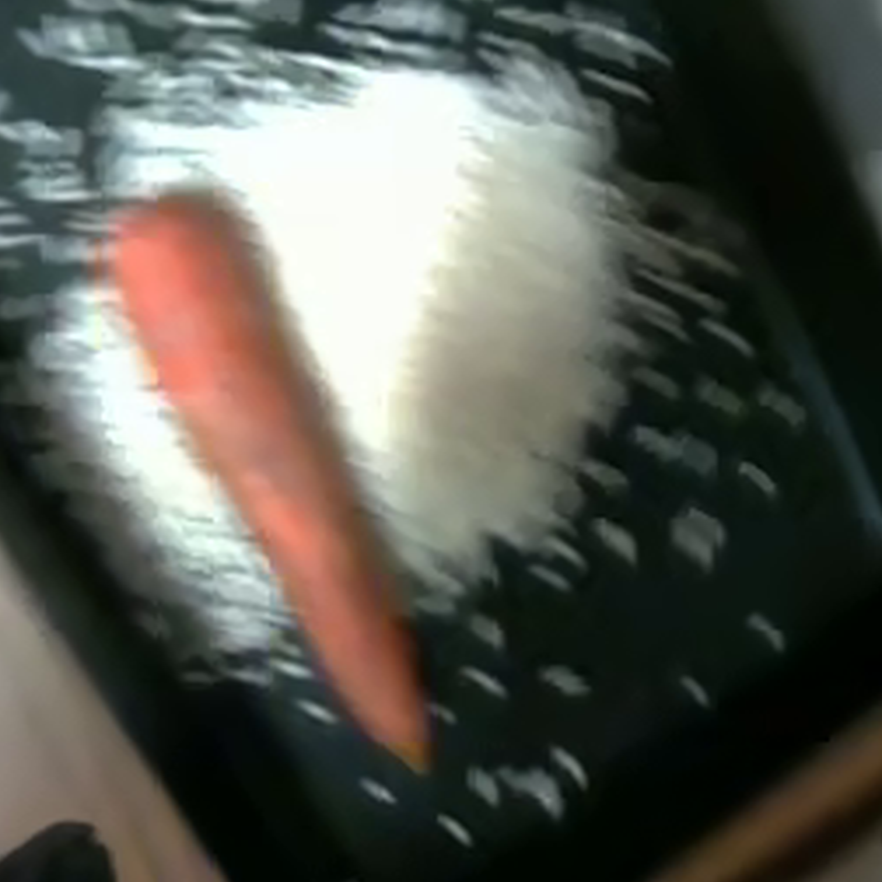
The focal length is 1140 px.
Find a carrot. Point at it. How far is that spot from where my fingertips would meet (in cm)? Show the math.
Where the fingertips would meet: pixel (492, 881), depth ≈ 9.5 cm
Carrot: pixel (264, 460), depth ≈ 22.8 cm
Forward = object depth − fingertip depth = 22.8 − 9.5 = 13.3 cm
Right of the fingertips ≈ -4.7 cm
Down from the fingertips ≈ -3.8 cm
Total distance = √(forward² + right² + down²) = √(13.3² + (-4.7)² + (-3.8)²) = 14.6 cm
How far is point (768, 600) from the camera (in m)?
0.288
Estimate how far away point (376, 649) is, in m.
0.248
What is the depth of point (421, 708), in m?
0.262
